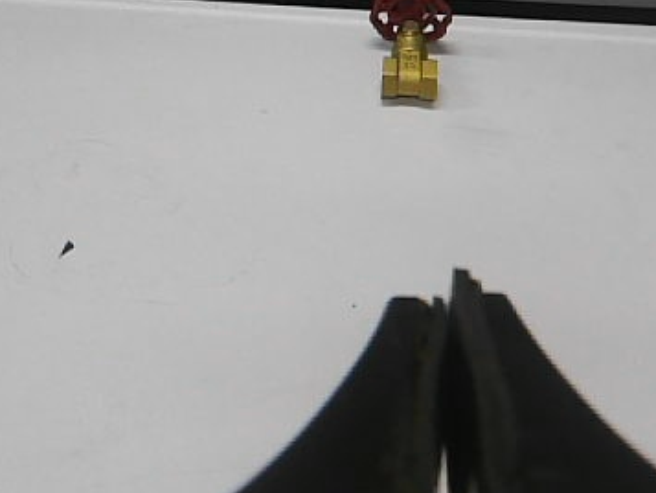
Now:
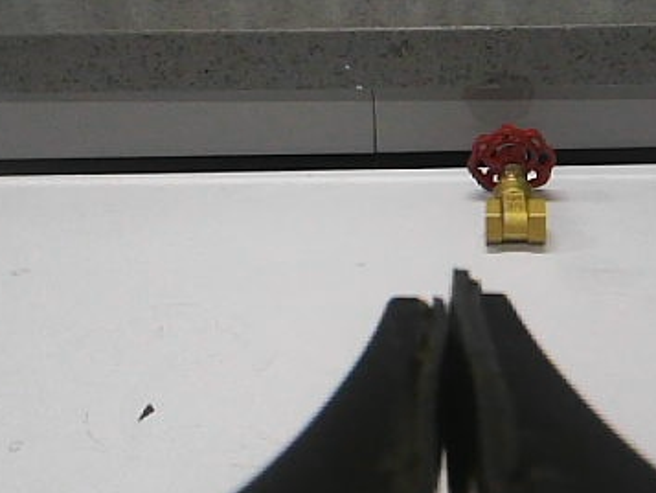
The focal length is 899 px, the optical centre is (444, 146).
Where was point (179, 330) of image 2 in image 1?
[93, 168]
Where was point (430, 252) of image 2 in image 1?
[331, 104]
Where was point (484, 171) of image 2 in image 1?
[384, 22]
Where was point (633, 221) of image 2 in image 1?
[516, 81]
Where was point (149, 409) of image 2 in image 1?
[69, 245]
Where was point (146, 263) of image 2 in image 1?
[56, 95]
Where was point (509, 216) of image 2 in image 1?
[404, 74]
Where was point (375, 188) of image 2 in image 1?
[280, 27]
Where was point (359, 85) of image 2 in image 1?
out of view
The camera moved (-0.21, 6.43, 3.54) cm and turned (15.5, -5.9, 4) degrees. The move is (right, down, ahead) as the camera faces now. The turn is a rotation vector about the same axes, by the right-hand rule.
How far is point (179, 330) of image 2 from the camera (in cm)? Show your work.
Same point in image 1: (93, 168)
Lens distortion: small
Corrected for the turn = (93, 168) rotated by (-15.5, 5.9, -4) degrees = (193, 436)
Disparity in y = 436 - 330 = 106 px
Pixels from centre = 436 - 146 = 290 px
Depth = (focal length * move down - pixels from centre * move ahead) / disparity = (899 * 6.43 - 290 * 3.54) / 106 = (5780.57 - 1026.6) / 106 = 4753.97 / 106 = 44.8 cm
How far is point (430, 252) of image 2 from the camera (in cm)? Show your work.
Same point in image 1: (331, 104)
Lens distortion: small
Corrected for the turn = (331, 104) rotated by (-15.5, 5.9, -4) degrees = (429, 355)
Disparity in y = 355 - 252 = 103 px
Pixels from centre = 355 - 146 = 209 px
Depth = (focal length * move down - pixels from centre * move ahead) / disparity = (899 * 6.43 - 209 * 3.54) / 103 = (5780.57 - 739.86) / 103 = 5040.71 / 103 = 48.9 cm
